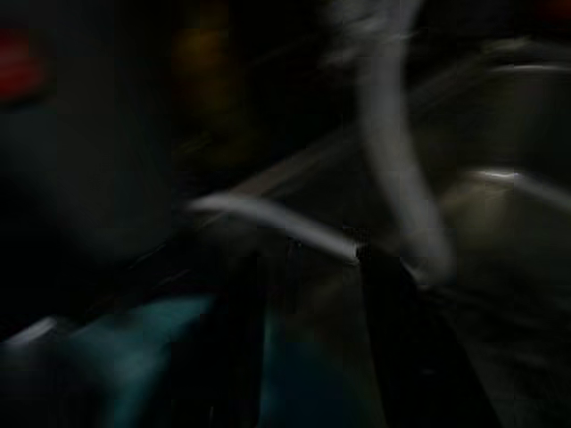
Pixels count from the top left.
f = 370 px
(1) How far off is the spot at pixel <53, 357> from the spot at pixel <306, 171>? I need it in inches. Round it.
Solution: approx. 11 in
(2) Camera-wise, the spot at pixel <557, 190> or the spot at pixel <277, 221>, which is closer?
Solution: the spot at pixel <277, 221>
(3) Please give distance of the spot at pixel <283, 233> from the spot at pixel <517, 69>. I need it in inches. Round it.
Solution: approx. 16 in
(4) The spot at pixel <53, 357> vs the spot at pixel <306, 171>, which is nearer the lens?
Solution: the spot at pixel <53, 357>
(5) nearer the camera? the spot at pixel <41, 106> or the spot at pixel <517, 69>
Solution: the spot at pixel <41, 106>
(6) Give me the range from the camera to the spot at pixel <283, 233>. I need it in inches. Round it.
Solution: approx. 14 in
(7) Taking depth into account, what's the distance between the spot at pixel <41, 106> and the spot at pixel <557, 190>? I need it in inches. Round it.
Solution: approx. 26 in
